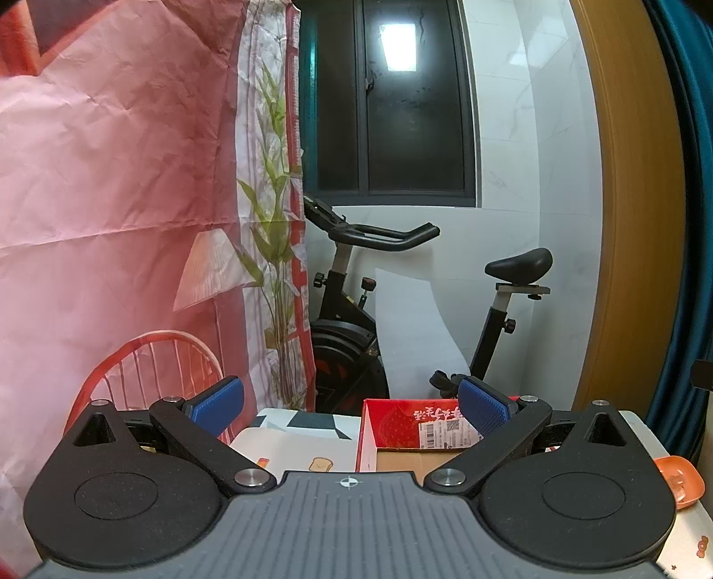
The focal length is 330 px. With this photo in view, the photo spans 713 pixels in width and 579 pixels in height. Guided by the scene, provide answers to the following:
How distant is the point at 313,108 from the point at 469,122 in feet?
2.56

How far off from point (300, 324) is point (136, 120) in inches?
30.46

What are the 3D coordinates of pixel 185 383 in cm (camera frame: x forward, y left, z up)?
(49.6, 27.4, -13.9)

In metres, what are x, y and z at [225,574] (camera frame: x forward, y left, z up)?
(0.034, 0.019, -0.041)

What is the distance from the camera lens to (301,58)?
1.44 meters

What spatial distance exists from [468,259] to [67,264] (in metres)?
1.35

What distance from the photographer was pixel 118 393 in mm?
343

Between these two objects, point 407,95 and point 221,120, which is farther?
point 407,95

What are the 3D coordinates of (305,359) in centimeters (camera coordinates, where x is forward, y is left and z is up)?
(104.2, 14.3, -18.7)

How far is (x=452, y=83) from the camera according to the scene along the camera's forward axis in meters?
1.29

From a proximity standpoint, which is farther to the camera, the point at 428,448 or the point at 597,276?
the point at 597,276

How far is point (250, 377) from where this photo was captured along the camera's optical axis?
2.425 ft

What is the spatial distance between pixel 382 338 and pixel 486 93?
112.7 centimetres

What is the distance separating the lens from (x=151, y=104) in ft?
1.15

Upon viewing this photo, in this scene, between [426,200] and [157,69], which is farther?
[426,200]

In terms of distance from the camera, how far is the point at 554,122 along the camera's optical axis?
955 millimetres

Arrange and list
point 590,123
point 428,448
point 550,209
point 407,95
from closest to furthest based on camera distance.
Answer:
point 428,448 → point 590,123 → point 550,209 → point 407,95

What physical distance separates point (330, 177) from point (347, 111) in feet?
1.15

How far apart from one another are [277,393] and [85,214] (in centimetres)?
69.8

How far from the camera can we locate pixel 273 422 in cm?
72.7

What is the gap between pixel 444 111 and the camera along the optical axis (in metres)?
1.34

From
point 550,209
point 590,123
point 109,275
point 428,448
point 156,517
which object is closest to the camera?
point 156,517

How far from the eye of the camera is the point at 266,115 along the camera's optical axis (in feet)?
2.34
